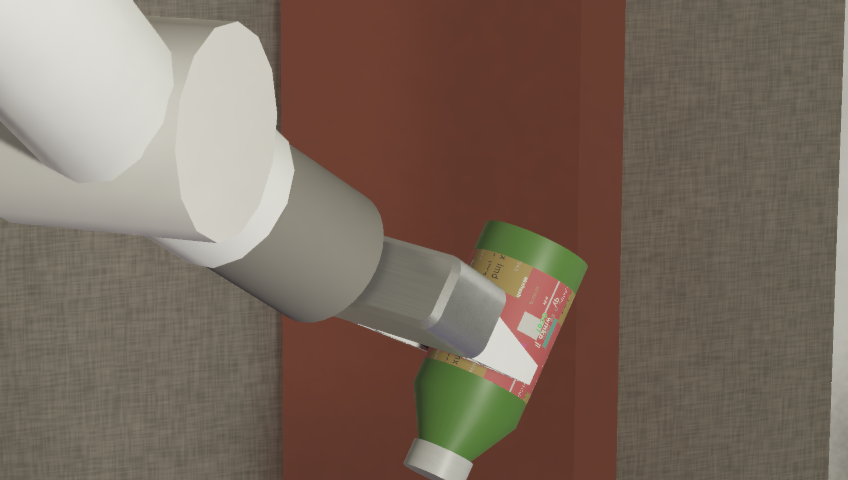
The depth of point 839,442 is 1.75 m.
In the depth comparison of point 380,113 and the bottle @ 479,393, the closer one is the bottle @ 479,393.
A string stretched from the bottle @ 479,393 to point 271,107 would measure 0.21 m.
